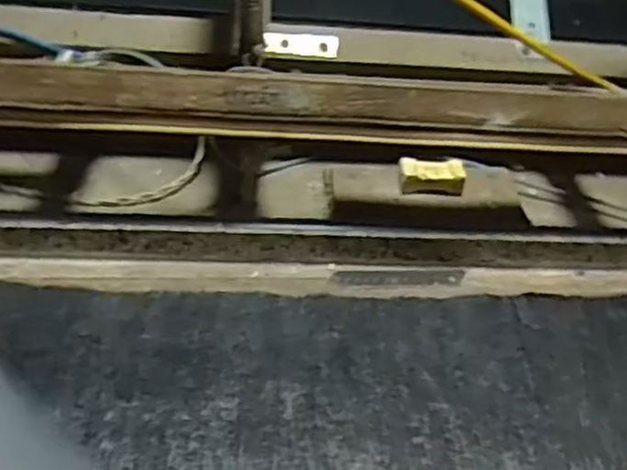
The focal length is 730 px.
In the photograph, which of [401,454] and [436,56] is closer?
[401,454]

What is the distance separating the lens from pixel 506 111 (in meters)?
0.457

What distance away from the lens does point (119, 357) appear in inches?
17.14

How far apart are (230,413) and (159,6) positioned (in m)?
0.411

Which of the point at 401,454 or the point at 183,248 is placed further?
the point at 183,248

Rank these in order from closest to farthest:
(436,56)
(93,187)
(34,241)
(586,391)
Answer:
(586,391) < (34,241) < (93,187) < (436,56)

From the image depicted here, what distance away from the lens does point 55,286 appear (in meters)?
0.470

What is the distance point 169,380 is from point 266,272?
10.9 centimetres

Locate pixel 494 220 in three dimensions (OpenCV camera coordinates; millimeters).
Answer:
(135, -11, 536)

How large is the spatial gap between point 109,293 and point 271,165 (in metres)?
0.184

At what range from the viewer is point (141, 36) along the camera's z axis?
23.97 inches

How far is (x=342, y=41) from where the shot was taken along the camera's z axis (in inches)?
24.73

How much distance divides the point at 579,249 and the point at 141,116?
1.028 feet

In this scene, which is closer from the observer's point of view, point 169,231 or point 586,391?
point 586,391

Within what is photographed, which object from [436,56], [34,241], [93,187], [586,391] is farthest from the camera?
[436,56]

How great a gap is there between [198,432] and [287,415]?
0.050 m

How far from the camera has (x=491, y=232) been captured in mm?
517

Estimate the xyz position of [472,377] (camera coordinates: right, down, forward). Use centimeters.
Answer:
(9.7, 8.7, 44.0)

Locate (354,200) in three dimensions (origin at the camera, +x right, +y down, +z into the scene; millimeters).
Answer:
(31, -26, 543)

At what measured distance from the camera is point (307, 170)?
23.28 inches

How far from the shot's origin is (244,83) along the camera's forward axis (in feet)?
1.465

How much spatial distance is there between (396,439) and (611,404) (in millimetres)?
138

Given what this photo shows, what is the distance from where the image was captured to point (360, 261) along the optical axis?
0.510 metres
